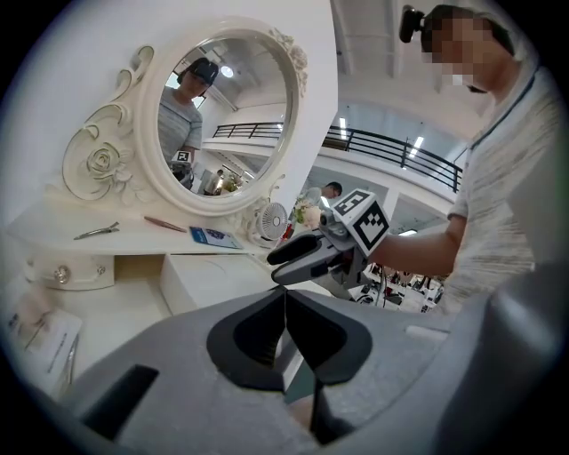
Q: distance camera the spot at pixel <314, 130>
(Unit: m)
A: 0.686 m
Q: How far into the scene is the spot at pixel <393, 185>, counting from the camera, in m?
A: 2.106 m
Q: What's the distance to the spot at pixel <388, 200> from the camera position, in m?
A: 2.097 m
Q: Guess how far the spot at pixel <337, 235> is from the lens. (Unit: m)
A: 0.192 m
Q: Which object has the greater depth, the spot at pixel <281, 206> or the spot at pixel <202, 296>?
A: The spot at pixel <281, 206>
Q: Find the real distance, not the image one, between the spot at pixel <314, 130> and the spot at pixel <281, 206>. (Unit: m)
A: 0.532 m
Q: What is the depth value of the spot at pixel <354, 155>, in m?
A: 2.485 m
